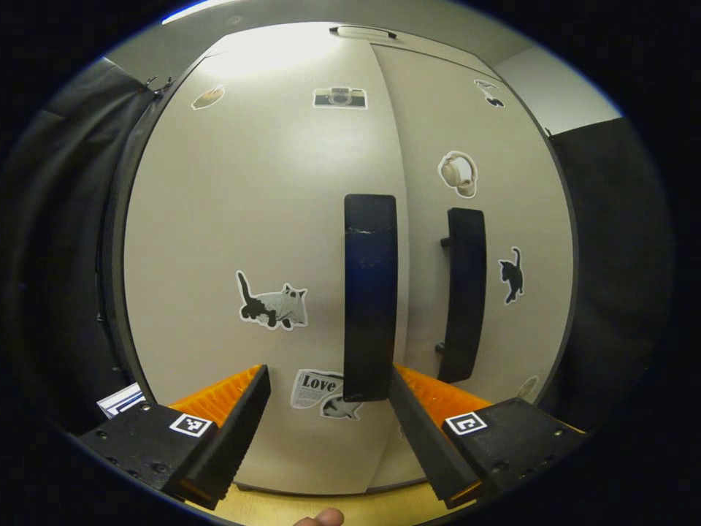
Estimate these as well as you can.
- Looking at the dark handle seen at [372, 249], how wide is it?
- ~1.1 inches
